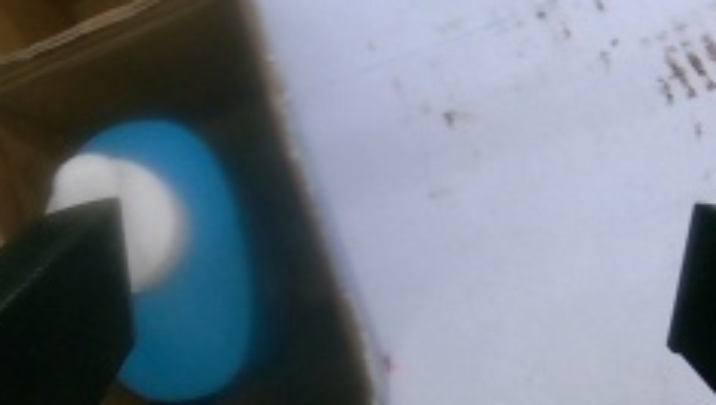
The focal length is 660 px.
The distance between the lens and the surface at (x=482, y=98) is 36 centimetres.
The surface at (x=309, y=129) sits 36 centimetres from the camera.
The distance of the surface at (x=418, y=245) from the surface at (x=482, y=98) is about 9 centimetres.
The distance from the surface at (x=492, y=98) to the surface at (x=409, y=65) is 5 centimetres.
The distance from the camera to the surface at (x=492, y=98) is 36 centimetres.
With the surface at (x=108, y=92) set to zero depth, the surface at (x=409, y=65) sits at 12 centimetres.
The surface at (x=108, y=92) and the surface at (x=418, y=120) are 17 centimetres apart.
